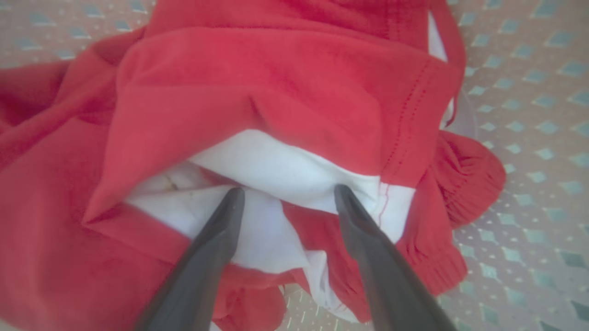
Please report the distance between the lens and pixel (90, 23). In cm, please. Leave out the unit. 11.9
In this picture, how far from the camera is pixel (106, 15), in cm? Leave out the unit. 12.2
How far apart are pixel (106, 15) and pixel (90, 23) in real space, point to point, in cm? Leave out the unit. 1.0
